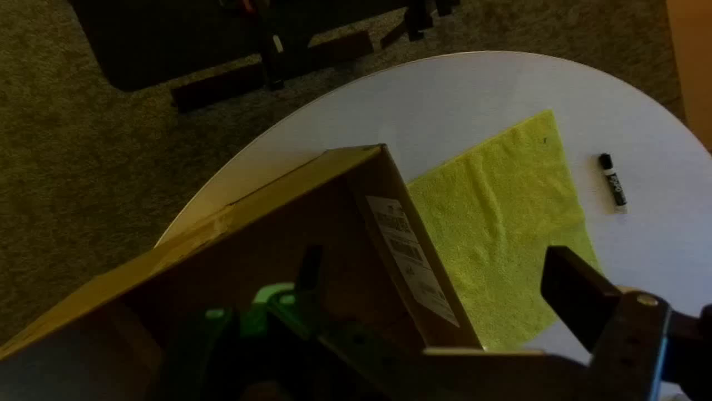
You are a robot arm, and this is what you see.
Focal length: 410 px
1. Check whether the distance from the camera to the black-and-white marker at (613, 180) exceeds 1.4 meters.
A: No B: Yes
A: No
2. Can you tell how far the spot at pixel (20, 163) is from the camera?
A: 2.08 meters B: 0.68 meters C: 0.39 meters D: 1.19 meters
D: 1.19 meters
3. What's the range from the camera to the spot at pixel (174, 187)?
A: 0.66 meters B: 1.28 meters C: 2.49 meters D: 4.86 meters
B: 1.28 meters
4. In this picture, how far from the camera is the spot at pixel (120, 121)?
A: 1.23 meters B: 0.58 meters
A: 1.23 meters
